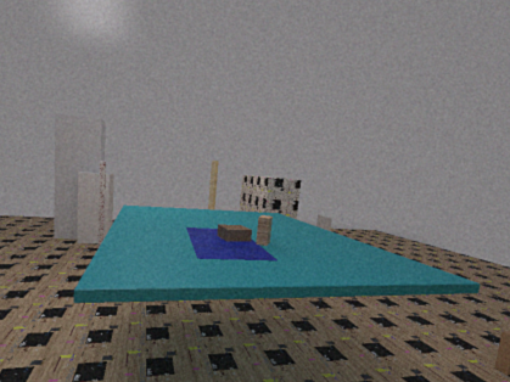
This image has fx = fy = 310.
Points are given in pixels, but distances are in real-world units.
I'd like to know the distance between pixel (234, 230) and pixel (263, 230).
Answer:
105 millimetres
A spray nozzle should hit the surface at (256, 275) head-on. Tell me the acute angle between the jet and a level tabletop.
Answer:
90°
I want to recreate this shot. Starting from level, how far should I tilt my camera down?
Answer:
3°
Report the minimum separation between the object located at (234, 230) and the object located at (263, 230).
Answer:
27 millimetres
